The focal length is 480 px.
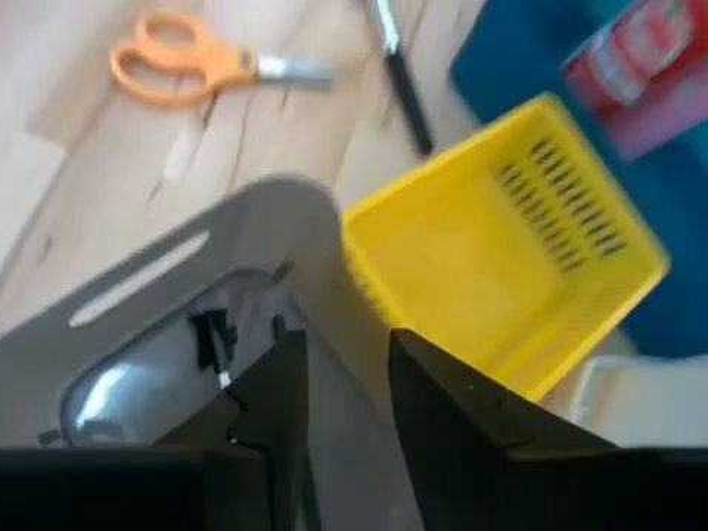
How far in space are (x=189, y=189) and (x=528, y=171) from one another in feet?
0.637

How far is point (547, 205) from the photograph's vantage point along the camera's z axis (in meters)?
0.293

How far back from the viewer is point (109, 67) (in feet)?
0.796

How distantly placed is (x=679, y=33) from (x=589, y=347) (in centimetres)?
15.1

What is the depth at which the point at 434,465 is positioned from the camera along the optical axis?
8.0 centimetres

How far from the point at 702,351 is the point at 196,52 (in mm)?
326

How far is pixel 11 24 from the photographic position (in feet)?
0.753

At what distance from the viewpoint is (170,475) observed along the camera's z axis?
0.110 ft

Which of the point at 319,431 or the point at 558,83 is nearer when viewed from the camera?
the point at 319,431

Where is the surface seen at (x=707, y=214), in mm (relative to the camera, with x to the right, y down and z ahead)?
(264, -38, 381)

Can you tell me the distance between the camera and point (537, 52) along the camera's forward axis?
26.6cm

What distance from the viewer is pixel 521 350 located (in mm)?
258

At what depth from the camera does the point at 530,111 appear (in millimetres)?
260

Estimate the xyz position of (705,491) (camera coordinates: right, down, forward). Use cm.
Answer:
(2.7, 1.7, 3.8)

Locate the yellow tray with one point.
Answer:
(502, 252)

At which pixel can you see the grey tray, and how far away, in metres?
(176, 280), 0.193 metres

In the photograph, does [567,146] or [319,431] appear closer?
[319,431]

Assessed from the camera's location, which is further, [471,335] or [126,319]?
[471,335]

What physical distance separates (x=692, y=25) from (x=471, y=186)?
0.407ft
